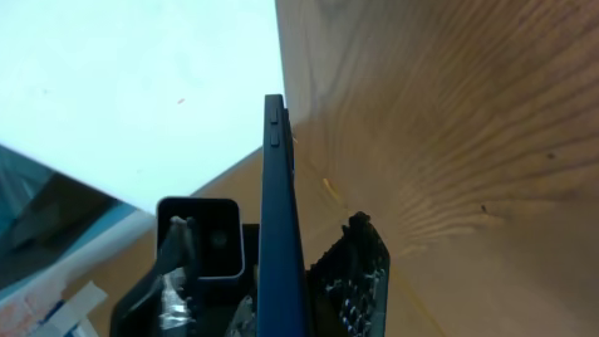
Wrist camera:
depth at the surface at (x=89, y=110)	18.5in
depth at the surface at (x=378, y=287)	4.4in
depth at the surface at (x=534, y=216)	12.2in
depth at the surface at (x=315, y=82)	21.9in
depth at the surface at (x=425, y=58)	12.2in
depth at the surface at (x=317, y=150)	30.9in
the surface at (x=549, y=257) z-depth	12.8in
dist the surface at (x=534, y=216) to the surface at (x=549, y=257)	1.7in
